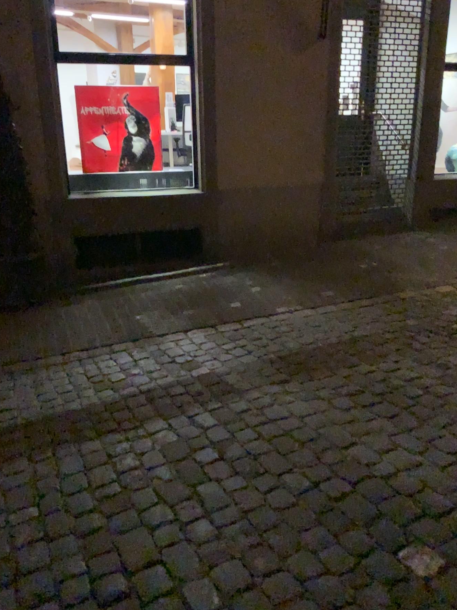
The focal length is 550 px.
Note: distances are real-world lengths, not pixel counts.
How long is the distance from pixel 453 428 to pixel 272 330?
1912 millimetres

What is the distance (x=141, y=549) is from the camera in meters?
2.04

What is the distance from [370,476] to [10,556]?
148 centimetres

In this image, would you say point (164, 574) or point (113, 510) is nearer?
point (164, 574)

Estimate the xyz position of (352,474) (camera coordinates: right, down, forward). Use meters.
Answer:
(0.54, 0.74, 2.39)

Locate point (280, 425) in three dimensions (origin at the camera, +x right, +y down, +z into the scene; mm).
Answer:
(276, 637, 2884)

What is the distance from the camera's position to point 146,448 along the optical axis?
277 cm

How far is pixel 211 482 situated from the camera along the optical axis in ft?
7.99

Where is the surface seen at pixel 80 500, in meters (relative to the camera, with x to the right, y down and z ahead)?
(-0.65, 0.85, 2.38)

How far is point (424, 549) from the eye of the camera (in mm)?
1918

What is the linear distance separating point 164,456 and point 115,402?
786 mm

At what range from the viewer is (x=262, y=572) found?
187 cm

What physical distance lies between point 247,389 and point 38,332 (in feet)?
7.27

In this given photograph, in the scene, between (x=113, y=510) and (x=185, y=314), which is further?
(x=185, y=314)

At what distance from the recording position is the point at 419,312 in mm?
4471

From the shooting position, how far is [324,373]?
350 cm

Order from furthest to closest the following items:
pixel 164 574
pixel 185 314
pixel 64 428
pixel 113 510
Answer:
pixel 185 314 > pixel 64 428 > pixel 113 510 > pixel 164 574

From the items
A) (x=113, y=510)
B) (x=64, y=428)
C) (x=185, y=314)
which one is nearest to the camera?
(x=113, y=510)

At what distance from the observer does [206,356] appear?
3972mm

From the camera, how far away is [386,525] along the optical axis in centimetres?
205

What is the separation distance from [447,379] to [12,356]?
124 inches

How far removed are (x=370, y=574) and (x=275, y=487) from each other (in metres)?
0.60
